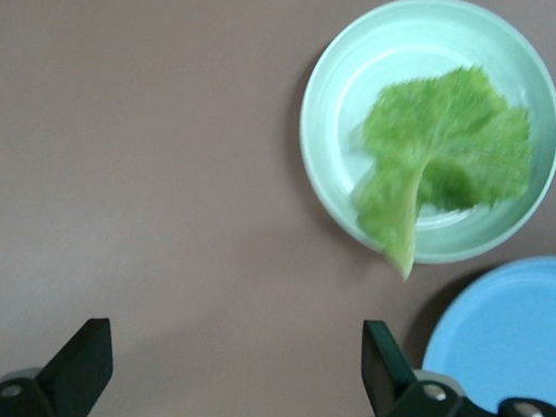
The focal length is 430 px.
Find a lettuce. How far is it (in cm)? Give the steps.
Position in the image: (447, 140)
Edge pixels: (357, 211), (506, 103)
Size in pixels = sqrt((506 - 357)^2 + (211 - 103)^2) = 184 px
Physical size: about 14.8 cm
Distance = focal length * physical size / size in pixels = 430 * 14.8 / 184 = 34.6 cm
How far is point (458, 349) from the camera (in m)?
0.324
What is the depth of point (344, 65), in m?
0.329
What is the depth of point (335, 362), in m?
0.333
